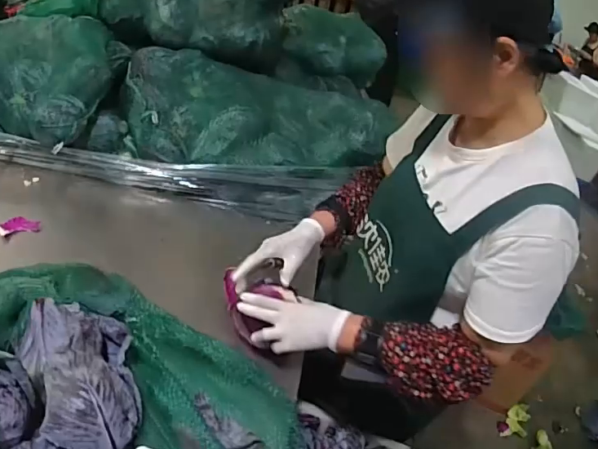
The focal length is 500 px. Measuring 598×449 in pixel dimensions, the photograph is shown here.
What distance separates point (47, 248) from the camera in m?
0.976

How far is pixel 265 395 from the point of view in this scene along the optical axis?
76.2 centimetres

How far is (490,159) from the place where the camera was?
0.686 m

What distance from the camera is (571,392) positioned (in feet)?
6.888

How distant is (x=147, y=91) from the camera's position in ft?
3.894

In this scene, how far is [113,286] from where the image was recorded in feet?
2.734

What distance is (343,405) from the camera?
102.5cm

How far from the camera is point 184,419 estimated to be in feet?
2.243

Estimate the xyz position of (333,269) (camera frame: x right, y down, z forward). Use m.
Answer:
(0.077, 0.095, 1.095)

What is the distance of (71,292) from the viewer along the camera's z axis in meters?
0.739

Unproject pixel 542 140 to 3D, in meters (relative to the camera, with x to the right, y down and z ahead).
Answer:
(0.368, -0.125, 0.669)

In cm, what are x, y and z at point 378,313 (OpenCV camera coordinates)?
(13.4, 13.7, 80.6)
